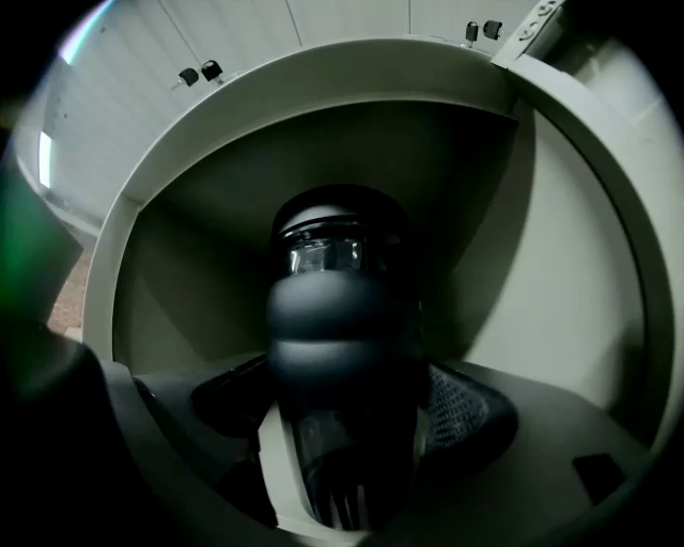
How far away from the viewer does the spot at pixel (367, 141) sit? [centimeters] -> Around 8.3 centimeters.
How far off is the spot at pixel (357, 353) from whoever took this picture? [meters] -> The depth is 0.073 meters.
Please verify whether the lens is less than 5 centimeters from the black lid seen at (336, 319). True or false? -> false
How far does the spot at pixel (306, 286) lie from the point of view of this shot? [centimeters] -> Depth: 7.7 centimeters.
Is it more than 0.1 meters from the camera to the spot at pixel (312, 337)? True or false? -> false
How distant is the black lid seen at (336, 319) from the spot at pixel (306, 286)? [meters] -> Just about 0.021 meters.
